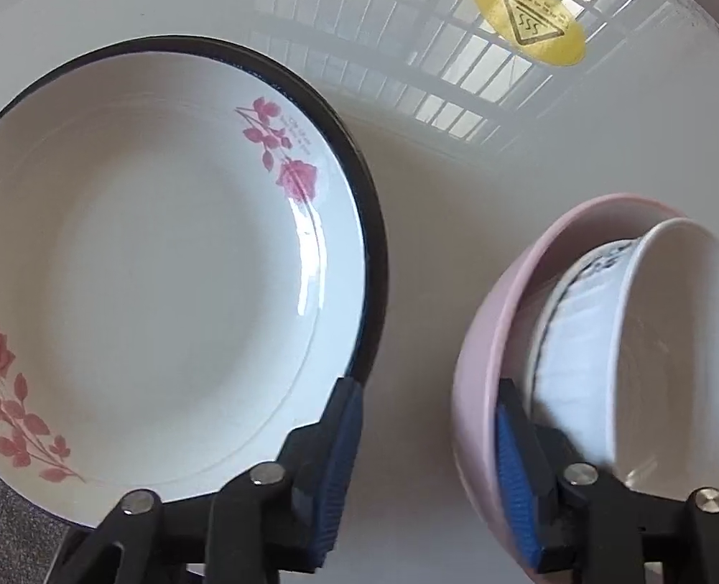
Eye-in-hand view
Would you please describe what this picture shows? A two-fingered gripper is held over a glossy pale surface with a floral dish on the left and a group of nested bowls on the right.
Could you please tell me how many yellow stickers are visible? One yellow sticker.
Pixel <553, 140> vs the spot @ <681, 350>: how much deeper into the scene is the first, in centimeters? 9.2 cm
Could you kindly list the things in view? In view are a white dish with pink roses and a dark rim, a pink bowl with white bowls inside it, a yellow warning sticker, and black gripper fingers with blue pads.
